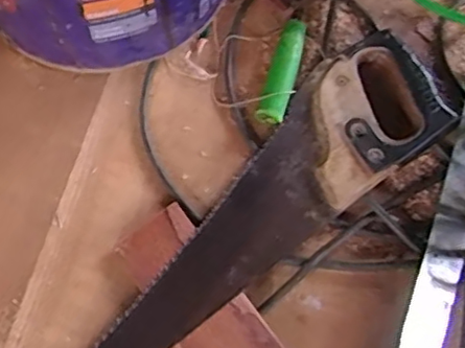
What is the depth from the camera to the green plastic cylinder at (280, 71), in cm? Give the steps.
Edge pixels: (300, 18), (267, 124)
True span across the line of sight ≈ 10.3 cm
Span in the image = √((300 − 267)² + (124 − 18)²) = 111 px
Focal length ≈ 630 px
Distance from the camera = focal length × true span / span in the image = 630 × 10.3 / 111 = 58.5 cm
